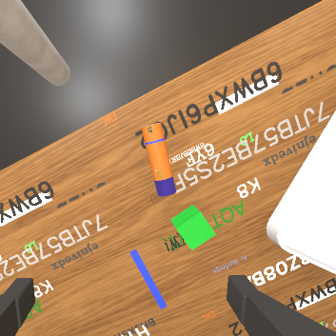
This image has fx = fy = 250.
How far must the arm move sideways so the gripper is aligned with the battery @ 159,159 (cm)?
For the battery @ 159,159: 2.6 centimeters to the right.
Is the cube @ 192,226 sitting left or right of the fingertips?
It's right for the cube @ 192,226.
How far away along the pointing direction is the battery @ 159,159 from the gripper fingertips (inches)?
Roughly 4.4 inches ahead of the tips.
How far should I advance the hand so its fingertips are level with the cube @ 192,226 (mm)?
That'd be 104 millimeters.
